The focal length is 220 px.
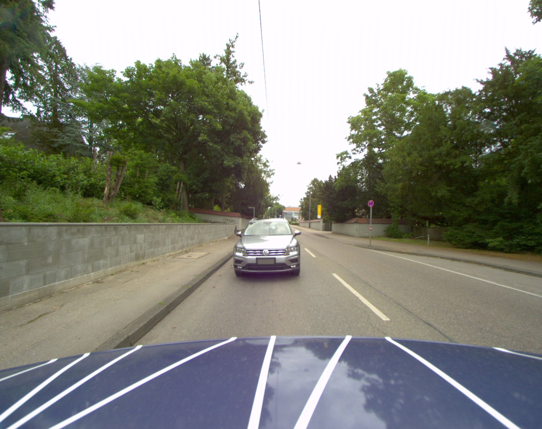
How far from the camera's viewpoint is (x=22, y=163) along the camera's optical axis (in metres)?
6.57

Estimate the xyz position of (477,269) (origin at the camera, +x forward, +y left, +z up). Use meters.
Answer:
(8.35, -7.92, -2.09)

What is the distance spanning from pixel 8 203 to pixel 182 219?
31.3 ft

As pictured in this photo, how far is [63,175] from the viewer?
8.29m

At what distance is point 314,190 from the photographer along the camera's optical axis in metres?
61.9

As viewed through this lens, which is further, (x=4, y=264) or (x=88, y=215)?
(x=88, y=215)

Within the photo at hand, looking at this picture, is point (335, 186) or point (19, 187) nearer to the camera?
point (19, 187)

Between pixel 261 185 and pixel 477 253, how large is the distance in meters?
20.5

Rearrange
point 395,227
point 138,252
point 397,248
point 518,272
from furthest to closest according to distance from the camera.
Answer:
1. point 395,227
2. point 397,248
3. point 518,272
4. point 138,252

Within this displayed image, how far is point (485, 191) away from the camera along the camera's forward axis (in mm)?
12188

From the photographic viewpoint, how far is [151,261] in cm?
712

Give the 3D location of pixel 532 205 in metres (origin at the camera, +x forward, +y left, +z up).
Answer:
(11.53, -13.66, 0.47)

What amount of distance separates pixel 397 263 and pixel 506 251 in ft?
23.9

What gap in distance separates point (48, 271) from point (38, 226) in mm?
1624

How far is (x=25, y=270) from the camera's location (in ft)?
11.6

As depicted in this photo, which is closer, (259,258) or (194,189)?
(259,258)

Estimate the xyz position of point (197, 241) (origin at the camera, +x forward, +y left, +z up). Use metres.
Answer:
(11.28, 3.73, -1.37)

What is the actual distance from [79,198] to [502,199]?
2078 centimetres

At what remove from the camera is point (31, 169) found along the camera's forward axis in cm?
714

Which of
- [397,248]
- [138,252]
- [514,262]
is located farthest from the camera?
[397,248]

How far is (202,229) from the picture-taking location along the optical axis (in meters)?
12.1

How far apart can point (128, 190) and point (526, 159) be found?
1758 cm

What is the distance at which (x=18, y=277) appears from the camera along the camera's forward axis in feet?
11.2
